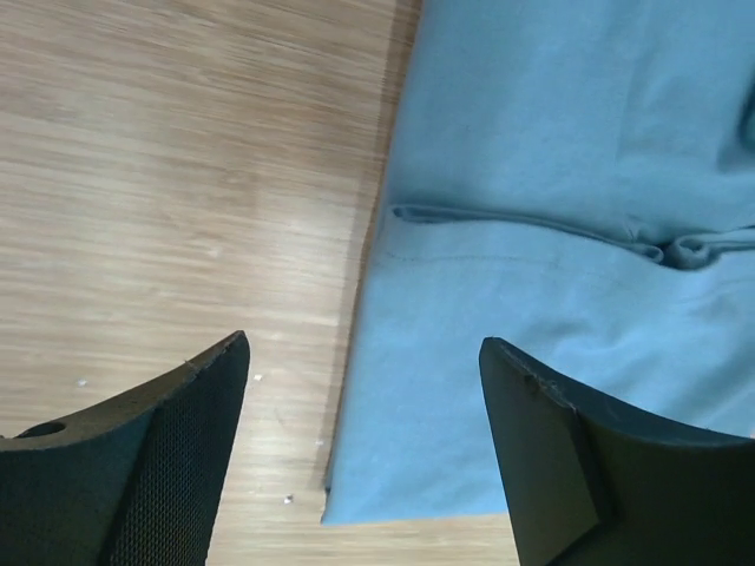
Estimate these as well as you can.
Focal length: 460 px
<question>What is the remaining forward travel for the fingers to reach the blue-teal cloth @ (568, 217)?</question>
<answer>0.071 m</answer>
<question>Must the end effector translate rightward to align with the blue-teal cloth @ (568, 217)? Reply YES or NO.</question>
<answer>YES</answer>
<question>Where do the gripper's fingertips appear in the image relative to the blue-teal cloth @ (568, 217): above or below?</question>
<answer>below</answer>
